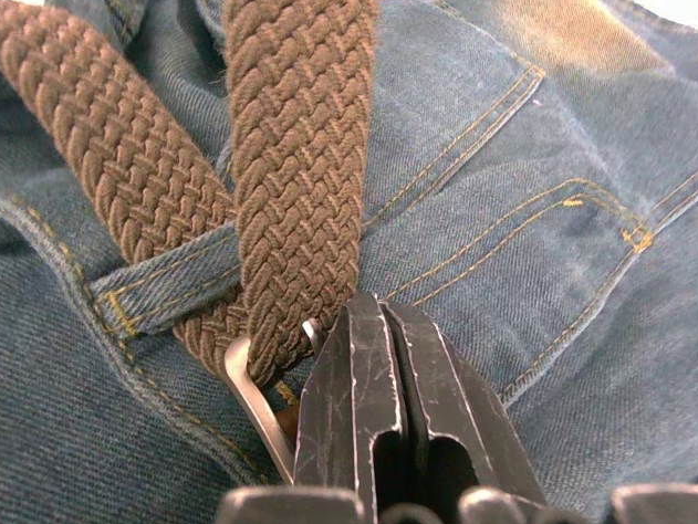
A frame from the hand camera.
(1) Find the depth of the buckle at <254, 401>. (in millimetres) Format: JSON
Solution: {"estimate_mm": 91}
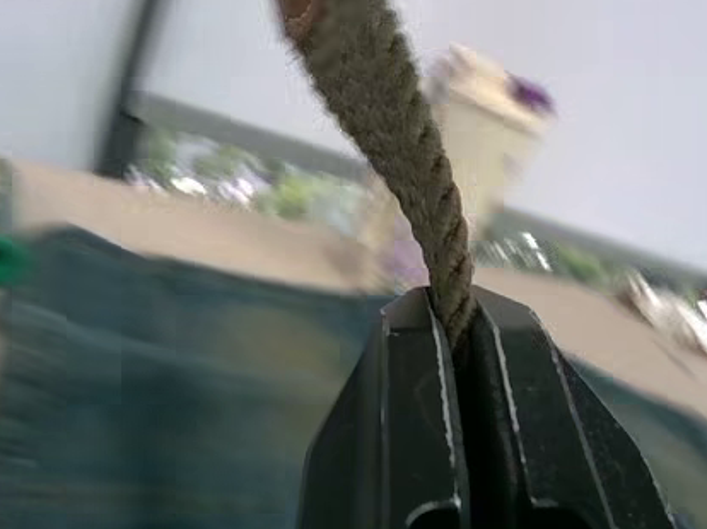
(2) Find the depth of point <137, 65>. (in millimetres) Format: JSON
Solution: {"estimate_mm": 655}
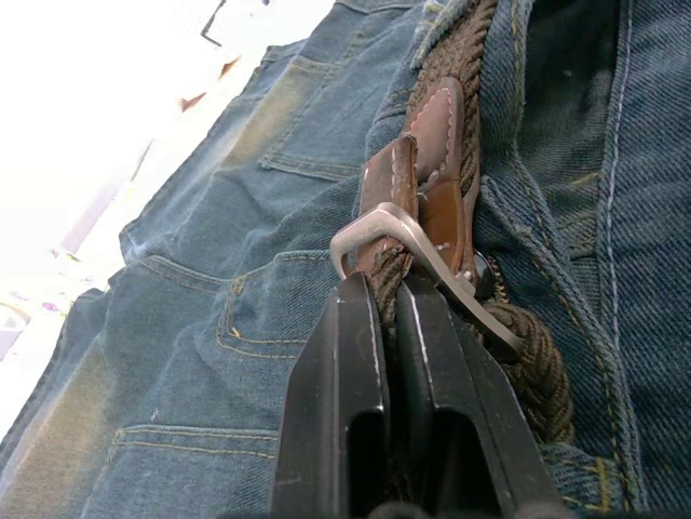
(3) Find the depth of the silver buckle at <400, 231>. (in millimetres) Format: JSON
Solution: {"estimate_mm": 91}
